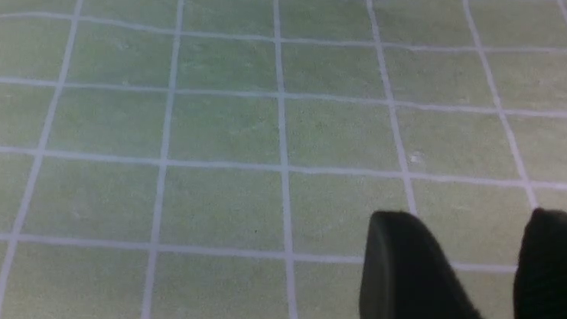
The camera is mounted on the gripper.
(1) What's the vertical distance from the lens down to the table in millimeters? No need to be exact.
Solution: 210
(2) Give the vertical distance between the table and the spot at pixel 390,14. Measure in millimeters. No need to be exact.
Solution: 0
